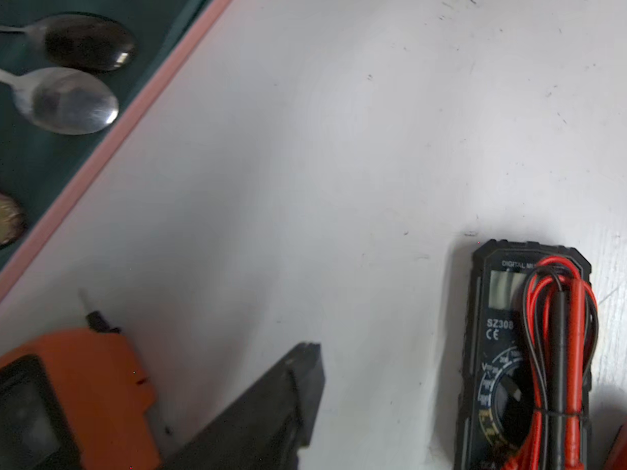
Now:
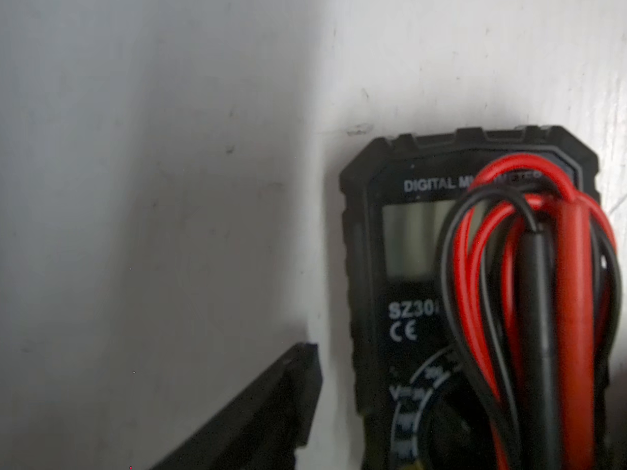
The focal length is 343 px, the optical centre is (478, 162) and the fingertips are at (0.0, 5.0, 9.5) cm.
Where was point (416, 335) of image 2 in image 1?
[498, 337]
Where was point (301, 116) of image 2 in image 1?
[445, 222]
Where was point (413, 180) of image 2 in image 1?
[506, 260]
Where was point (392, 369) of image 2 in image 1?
[484, 353]
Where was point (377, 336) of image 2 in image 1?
[480, 334]
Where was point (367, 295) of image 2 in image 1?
[479, 312]
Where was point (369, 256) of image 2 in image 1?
[483, 293]
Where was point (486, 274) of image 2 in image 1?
[537, 308]
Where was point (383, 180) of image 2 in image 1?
[493, 258]
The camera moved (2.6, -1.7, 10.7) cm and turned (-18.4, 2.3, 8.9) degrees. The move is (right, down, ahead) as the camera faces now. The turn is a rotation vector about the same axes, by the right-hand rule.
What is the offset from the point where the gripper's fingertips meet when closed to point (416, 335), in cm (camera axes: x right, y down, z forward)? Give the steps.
Same point in image 1: (498, 337)
Lens distortion: small
Corrected for the turn = (498, 337) rotated by (18.4, -2.3, -8.9) degrees = (499, 211)
Disparity in y = 211 - 335 = -124 px
Pixels from centre = 211 - 162 = 49 px
Depth = (focal length * move down - pixels from centre * move ahead) / disparity = (343 * (-1.7) - 49 * 10.7) / (-124) = (-583.1 - 524.3) / (-124) = -1107.4 / (-124) = 8.9 cm
Right of the camera ~ -1.6 cm
Down from the camera ~ 4.2 cm
Offset = (right, down, depth) - fingertips = (-1.6, 4.2, 8.9) - (0.0, 5.0, 9.5) = (-1.6, -0.8, -0.6) cm
Between the fingers? yes
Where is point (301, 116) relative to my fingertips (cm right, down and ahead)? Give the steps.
Same point in image 1: (445, 222)
Lens distortion: small
Corrected for the turn = (445, 222) rotated by (18.4, -2.3, -8.9) degrees = (432, 117)
Disparity in x = 432 - 301 = 131 px
Pixels from centre = 432 - 478 = -46 px
Depth = (focal length * move right - pixels from centre * move ahead) / disparity = (343 * 2.6 - (-46) * 10.7) / 131 = (891.8 - (-492.2)) / 131 = 1384 / 131 = 10.6 cm
Right of the camera = (x - centre x) * depth / focal length = (301 - 478) * 10.6 / 343 = -5.5 cm
Down from the camera = (y - centre y) * depth / focal length = (116 - 162) * 10.6 / 343 = -1.4 cm
Offset = (right, down, depth) - fingertips = (-5.5, -1.4, 10.6) - (0.0, 5.0, 9.5) = (-5.5, -6.4, 1.1) cm
Between the fingers? no
